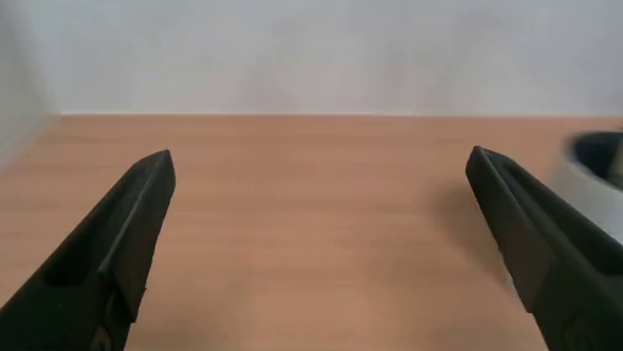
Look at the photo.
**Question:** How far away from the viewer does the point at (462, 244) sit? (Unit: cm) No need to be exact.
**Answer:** About 59cm from the camera.

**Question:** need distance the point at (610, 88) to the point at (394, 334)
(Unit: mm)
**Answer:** Straight line: 823mm.

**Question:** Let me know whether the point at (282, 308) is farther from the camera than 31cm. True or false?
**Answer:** True

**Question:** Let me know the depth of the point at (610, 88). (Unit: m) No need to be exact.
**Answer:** I'd estimate 0.91m.

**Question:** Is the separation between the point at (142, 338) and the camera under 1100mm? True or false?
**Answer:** True

